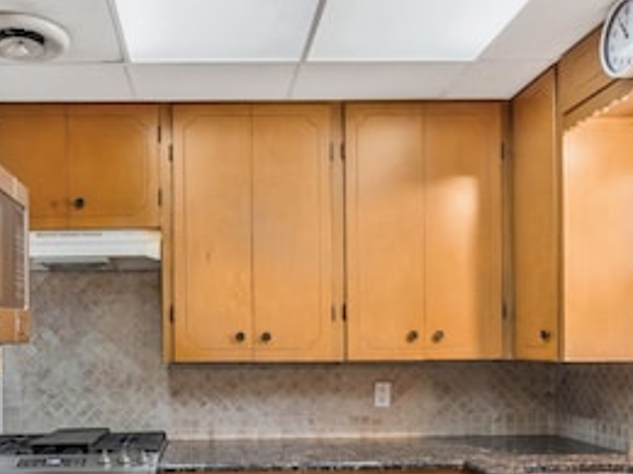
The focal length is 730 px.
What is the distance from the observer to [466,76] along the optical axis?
294 centimetres

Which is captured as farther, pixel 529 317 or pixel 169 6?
pixel 529 317

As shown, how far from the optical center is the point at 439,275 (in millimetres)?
3113

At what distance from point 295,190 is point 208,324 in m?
0.66

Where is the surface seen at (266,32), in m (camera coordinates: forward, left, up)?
(2.47, 0.18, 0.65)

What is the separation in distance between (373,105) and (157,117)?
890 millimetres

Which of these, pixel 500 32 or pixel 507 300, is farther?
pixel 507 300

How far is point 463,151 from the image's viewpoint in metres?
3.20

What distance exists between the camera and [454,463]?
2650 millimetres

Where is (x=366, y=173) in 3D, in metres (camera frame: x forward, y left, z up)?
(3.12, -0.19, 0.25)

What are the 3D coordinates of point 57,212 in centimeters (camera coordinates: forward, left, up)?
(291, 106, 10)

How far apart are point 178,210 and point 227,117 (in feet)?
1.41

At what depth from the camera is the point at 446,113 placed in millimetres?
3212

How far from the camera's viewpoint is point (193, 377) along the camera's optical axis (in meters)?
3.15

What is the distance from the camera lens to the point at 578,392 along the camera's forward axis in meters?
3.21

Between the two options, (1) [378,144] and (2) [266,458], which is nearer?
(2) [266,458]

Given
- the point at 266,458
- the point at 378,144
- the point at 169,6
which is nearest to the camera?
the point at 169,6

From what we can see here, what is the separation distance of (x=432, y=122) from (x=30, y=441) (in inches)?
82.4

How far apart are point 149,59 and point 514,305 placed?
1733mm

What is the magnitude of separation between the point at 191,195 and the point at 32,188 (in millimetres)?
643

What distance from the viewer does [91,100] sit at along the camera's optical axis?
2967 mm

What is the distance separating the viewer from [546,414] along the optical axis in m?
3.37

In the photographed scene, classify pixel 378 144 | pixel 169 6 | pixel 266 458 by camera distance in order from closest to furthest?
1. pixel 169 6
2. pixel 266 458
3. pixel 378 144
